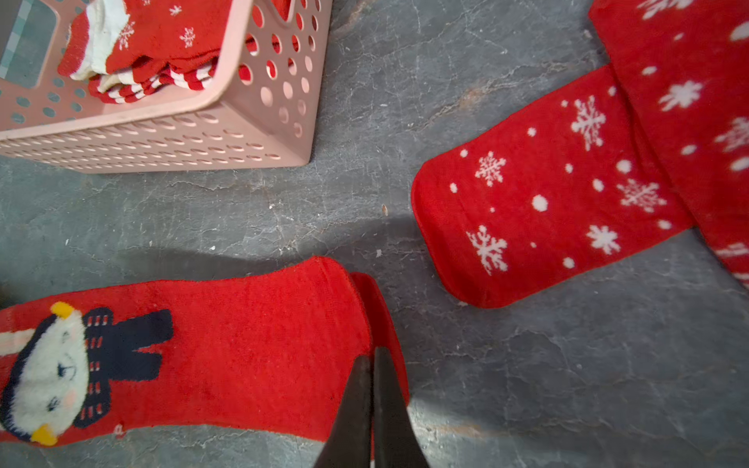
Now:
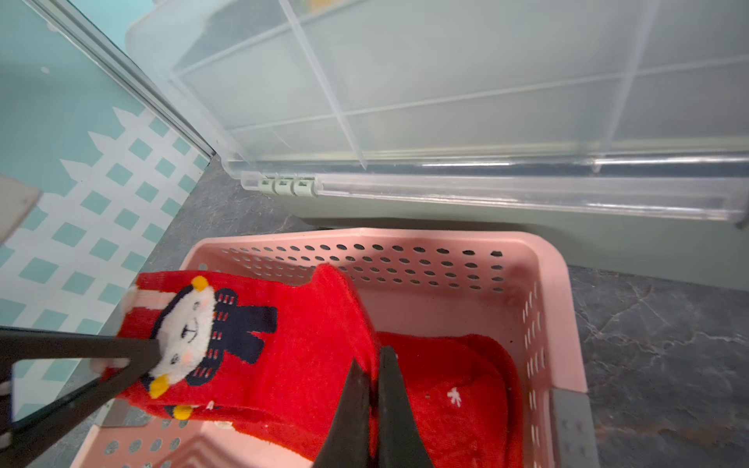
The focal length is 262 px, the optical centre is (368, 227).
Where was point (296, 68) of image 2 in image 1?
out of view
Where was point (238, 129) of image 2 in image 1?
out of view
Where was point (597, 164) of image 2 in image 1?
out of view
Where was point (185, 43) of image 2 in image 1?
out of view
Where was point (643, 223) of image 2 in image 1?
out of view
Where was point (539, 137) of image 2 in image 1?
out of view
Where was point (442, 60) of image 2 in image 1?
out of view
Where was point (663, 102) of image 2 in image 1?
out of view
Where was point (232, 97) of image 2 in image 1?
out of view
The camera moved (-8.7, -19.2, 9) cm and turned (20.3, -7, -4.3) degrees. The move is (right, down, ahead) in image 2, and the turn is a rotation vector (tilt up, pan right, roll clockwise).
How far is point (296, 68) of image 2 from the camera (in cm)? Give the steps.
Match in image 1: out of view, so can't triangulate
Depth by eye ~ 13.6 cm
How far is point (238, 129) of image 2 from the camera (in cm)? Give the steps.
Match in image 1: out of view, so can't triangulate
Depth by eye ~ 19.4 cm
